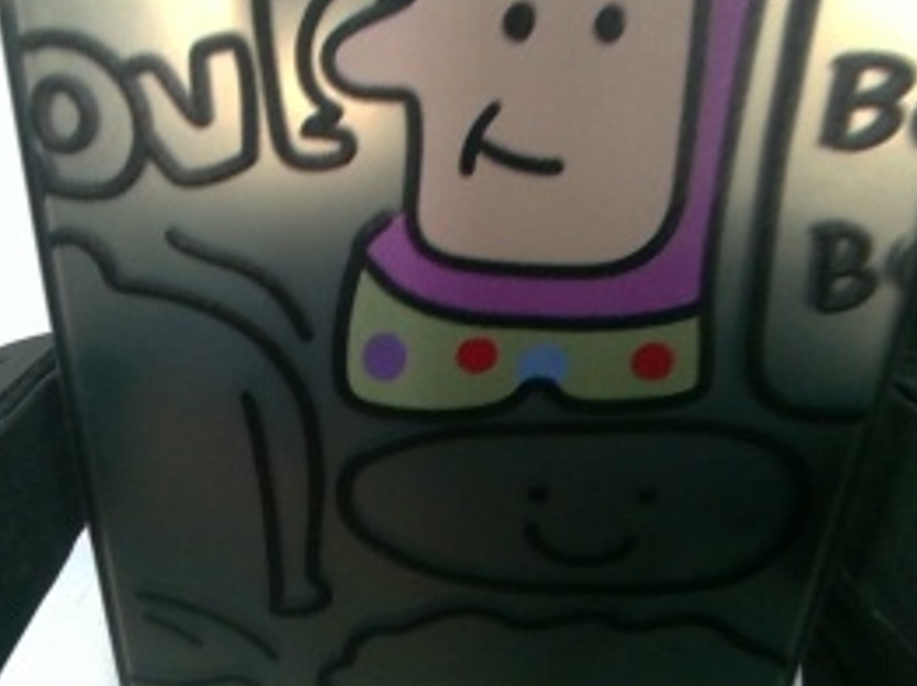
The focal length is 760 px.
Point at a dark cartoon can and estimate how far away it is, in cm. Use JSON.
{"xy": [456, 330], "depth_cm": 6.2}
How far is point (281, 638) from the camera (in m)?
0.07
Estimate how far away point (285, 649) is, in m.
0.07
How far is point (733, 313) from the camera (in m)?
0.06
